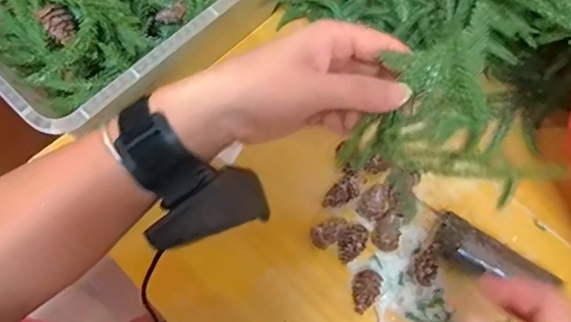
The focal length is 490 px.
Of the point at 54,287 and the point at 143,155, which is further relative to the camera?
the point at 54,287

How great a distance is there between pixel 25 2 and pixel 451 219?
398 millimetres

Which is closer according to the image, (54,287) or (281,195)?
(54,287)

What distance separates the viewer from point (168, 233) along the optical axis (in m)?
0.301

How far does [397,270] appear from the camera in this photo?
0.425 metres

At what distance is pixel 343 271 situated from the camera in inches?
16.74

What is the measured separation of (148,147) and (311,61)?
0.103 m

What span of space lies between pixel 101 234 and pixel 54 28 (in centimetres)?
17.2

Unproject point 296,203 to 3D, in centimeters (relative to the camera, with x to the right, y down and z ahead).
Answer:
(1.0, 3.9, 44.5)

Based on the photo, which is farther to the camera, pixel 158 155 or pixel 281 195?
pixel 281 195

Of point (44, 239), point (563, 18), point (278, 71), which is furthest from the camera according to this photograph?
point (563, 18)

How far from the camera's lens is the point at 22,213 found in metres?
0.294

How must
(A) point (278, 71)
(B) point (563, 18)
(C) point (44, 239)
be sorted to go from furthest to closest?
(B) point (563, 18)
(C) point (44, 239)
(A) point (278, 71)

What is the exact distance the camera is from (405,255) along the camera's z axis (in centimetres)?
42.7

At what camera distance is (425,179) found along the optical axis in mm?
454

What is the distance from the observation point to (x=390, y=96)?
0.262m

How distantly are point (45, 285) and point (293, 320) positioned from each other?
19.5 cm

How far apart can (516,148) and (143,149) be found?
0.369 m

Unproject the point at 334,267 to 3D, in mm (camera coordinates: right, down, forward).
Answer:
(43, 92, 427)

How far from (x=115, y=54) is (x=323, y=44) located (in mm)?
219

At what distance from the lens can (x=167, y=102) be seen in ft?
0.905

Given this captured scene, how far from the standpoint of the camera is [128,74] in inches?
13.32

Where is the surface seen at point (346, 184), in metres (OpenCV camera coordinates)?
(0.054, 0.021, 0.440)
